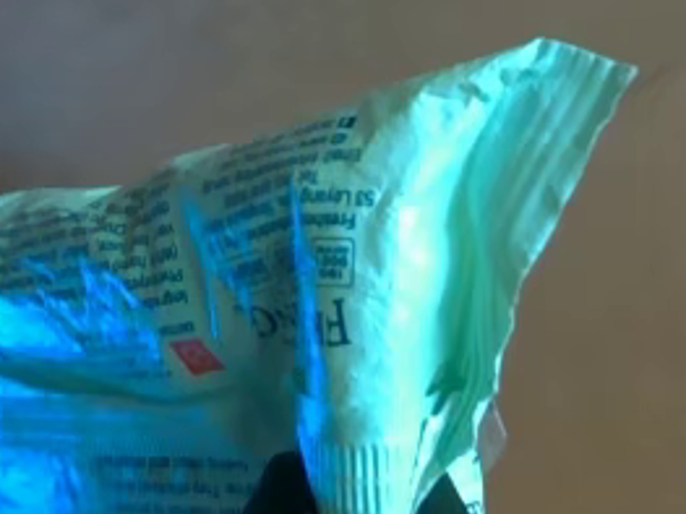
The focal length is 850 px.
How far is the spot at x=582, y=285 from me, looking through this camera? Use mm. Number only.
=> 251
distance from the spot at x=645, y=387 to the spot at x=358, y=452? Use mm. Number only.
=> 225
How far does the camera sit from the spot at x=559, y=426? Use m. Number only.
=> 0.290
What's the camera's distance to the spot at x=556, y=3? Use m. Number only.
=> 0.197
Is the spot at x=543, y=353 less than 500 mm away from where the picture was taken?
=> Yes.
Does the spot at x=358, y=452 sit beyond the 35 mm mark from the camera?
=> Yes.
